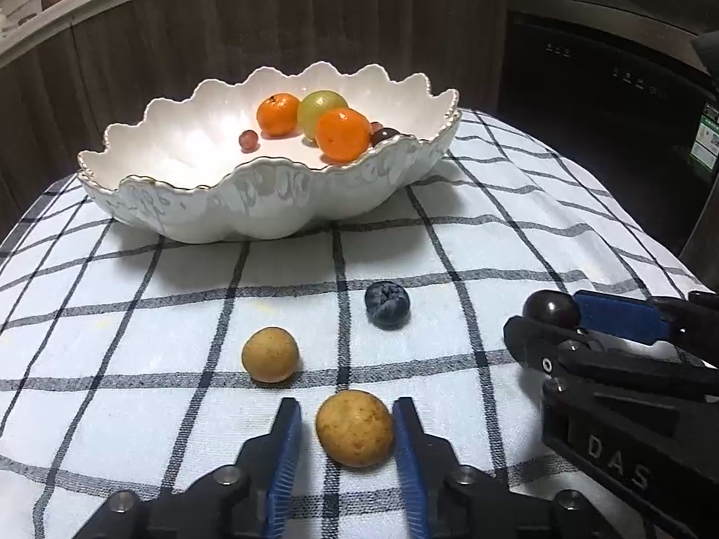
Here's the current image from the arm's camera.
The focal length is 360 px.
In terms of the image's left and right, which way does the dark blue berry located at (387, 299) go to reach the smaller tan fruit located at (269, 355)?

Left.

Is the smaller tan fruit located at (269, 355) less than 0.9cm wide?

No.

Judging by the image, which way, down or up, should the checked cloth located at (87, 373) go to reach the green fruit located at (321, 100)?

Up.

